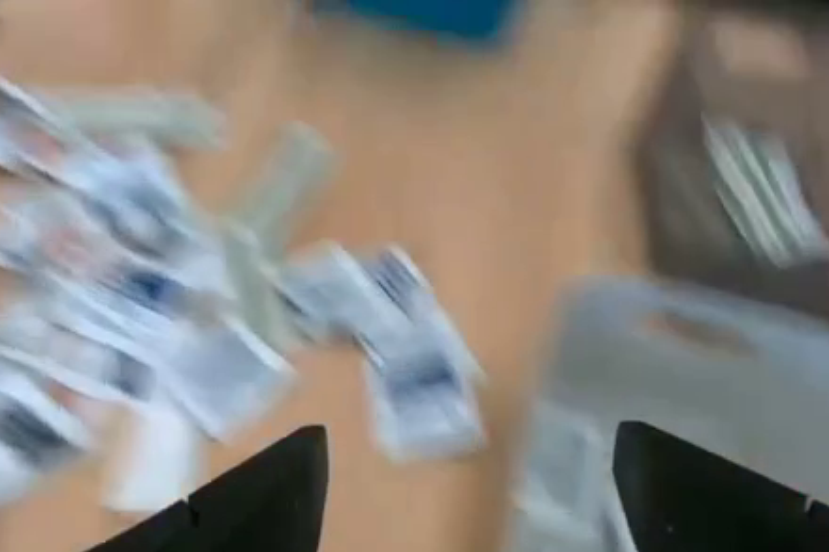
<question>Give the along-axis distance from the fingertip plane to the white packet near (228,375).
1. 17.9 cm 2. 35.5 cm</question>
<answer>1</answer>
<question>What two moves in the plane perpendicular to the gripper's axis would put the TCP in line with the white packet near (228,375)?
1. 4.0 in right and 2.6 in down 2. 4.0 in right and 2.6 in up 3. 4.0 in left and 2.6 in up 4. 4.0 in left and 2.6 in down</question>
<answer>4</answer>
